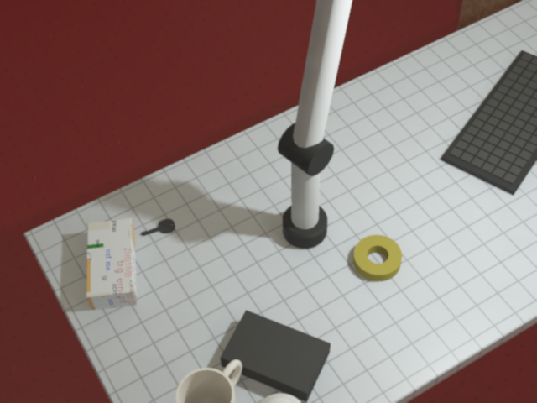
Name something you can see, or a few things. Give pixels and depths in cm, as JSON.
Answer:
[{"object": "mug", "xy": [210, 385], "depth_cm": 113.1}]

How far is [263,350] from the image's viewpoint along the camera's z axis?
1.167 meters

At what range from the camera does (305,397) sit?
3.737ft

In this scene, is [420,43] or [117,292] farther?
[420,43]

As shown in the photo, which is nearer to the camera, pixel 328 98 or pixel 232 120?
pixel 328 98

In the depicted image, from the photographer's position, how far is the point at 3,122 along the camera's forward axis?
251.8 centimetres

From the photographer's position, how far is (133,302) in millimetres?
1242

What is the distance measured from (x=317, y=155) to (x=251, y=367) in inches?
11.83

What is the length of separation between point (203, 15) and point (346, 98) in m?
1.405

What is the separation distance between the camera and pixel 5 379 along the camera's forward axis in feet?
6.623

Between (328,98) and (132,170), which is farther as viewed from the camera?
(132,170)

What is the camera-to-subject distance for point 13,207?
2.326m

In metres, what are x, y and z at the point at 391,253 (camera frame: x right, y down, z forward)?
(0.184, 0.078, 1.267)

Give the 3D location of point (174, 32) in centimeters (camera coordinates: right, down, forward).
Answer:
(-30.4, -54.5, 273.3)

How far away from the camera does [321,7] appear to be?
987 mm

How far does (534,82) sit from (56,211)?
53.49 inches

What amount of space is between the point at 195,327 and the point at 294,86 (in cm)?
146.1

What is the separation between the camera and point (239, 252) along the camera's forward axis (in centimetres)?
129.9
